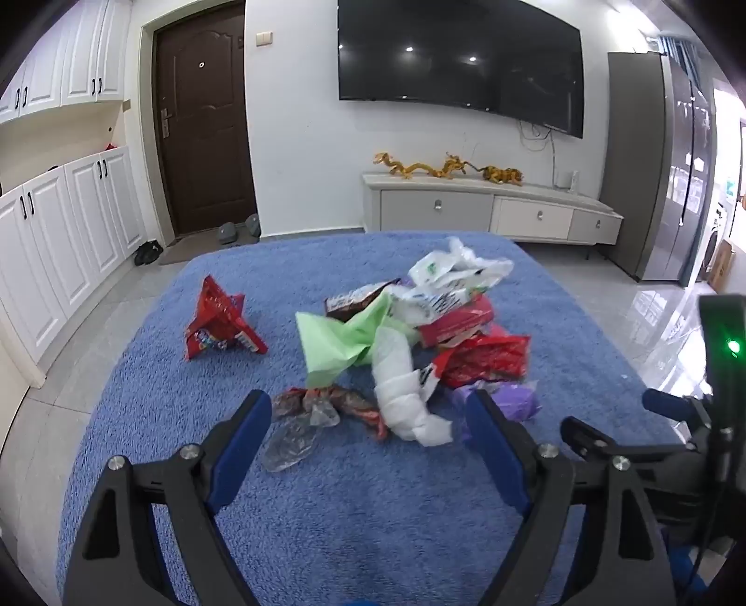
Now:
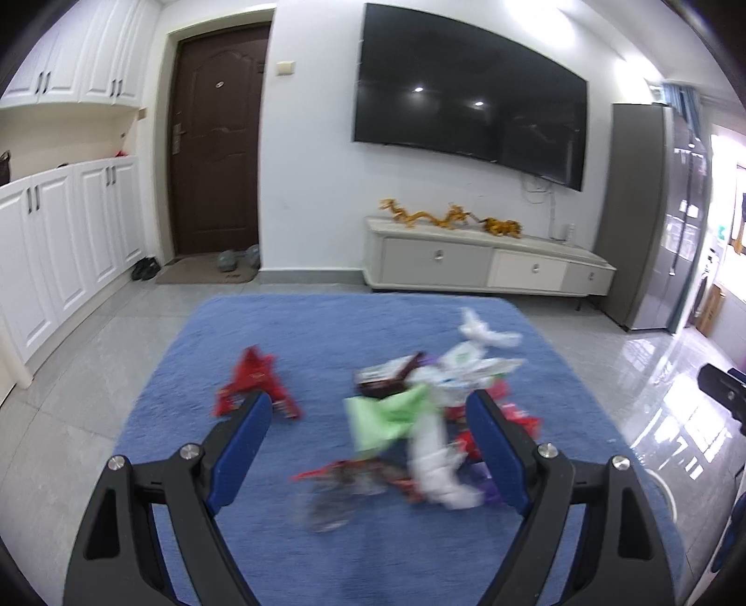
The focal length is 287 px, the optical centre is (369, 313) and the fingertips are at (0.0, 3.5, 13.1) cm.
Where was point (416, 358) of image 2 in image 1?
[391, 282]
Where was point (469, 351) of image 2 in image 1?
[438, 261]
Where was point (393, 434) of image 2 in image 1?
[353, 355]
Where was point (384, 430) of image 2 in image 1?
[344, 351]
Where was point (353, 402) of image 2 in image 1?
[305, 318]
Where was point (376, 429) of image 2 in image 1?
[333, 349]
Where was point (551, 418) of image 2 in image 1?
[554, 348]
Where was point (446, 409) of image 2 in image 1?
[416, 331]
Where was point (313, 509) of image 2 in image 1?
[269, 447]
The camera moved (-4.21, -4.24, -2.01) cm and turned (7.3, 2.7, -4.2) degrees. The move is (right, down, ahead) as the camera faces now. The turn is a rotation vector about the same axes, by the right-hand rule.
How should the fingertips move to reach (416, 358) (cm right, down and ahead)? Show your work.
Match in image 1: (391, 282)
Lens distortion: small
With the camera's turn undone = (391, 282) rotated by (-7.3, -2.7, 4.2) degrees = (378, 320)
Shift in x = 378 - 416 = -38 px
Pixels from centre = 378 - 369 = 9 px
Depth = (focal length * move right - pixels from centre * move ahead) / shift = (287 * (-4.21) - 9 * (-2.01)) / (-38) = (-1208.27 - (-18.09)) / (-38) = -1190.18 / (-38) = 31.3 cm
Right of the camera = (x - centre x) * depth / focal length = (416 - 369) * 31.3 / 287 = 5.1 cm
Down from the camera = (y - centre y) * depth / focal length = (358 - 313) * 31.3 / 287 = 4.9 cm
From the fingertips = (right, down, depth) - fingertips = (5.1, 4.9, 31.3) - (0.0, 3.5, 13.1) = (5.1, 1.4, 18.2) cm
Is that point where the fingertips would close? no
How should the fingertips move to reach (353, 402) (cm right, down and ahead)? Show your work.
Match in image 1: (305, 318)
Lens distortion: small
With the camera's turn undone = (305, 318) rotated by (-7.3, -2.7, 4.2) degrees = (288, 350)
Shift in x = 288 - 353 = -65 px
Pixels from centre = 288 - 369 = -81 px
Depth = (focal length * move right - pixels from centre * move ahead) / shift = (287 * (-4.21) - (-81) * (-2.01)) / (-65) = (-1208.27 - 162.81) / (-65) = -1371.08 / (-65) = 21.1 cm
Right of the camera: about -1.3 cm
Down from the camera: about 6.8 cm
From the fingertips = (right, down, depth) - fingertips = (-1.3, 6.8, 21.1) - (0.0, 3.5, 13.1) = (-1.3, 3.3, 8.0) cm
Is that point where the fingertips would close? no
